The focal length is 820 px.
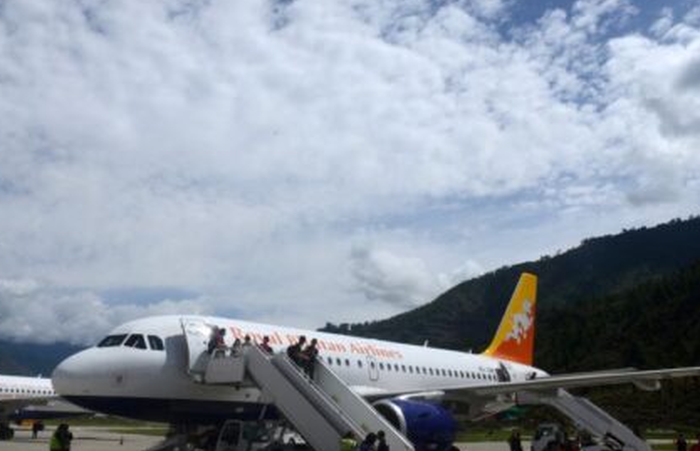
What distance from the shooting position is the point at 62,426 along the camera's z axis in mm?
20405

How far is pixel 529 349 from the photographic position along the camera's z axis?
40.0 m

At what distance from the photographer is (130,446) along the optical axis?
42045mm

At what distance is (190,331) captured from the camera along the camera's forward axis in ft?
69.4

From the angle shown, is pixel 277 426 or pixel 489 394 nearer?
pixel 277 426

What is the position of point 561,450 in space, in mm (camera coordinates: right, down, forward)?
(3256, 3478, 12752)

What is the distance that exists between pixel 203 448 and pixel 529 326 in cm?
2137

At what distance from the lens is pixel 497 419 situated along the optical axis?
3394cm

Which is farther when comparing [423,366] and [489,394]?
[423,366]

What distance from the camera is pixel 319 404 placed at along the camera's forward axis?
18.9 meters

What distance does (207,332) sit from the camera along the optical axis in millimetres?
21508

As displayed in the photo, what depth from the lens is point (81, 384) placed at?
19.8 m

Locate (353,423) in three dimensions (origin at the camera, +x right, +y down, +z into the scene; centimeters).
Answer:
(7, 473, 1948)

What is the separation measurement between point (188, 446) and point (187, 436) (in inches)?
11.0

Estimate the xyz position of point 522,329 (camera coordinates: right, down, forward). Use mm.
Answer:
(8288, 5030, 39719)

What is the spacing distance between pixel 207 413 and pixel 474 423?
11.2 metres

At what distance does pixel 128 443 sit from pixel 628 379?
32.1m

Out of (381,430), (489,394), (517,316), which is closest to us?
(381,430)

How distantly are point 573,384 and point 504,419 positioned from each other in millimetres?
10583

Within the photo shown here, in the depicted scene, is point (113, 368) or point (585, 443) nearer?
point (113, 368)

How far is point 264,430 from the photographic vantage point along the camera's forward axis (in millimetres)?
20251

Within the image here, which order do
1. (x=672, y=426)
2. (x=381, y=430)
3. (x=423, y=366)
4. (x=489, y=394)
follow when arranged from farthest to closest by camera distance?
(x=672, y=426) > (x=423, y=366) > (x=489, y=394) > (x=381, y=430)

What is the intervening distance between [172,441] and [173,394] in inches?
121
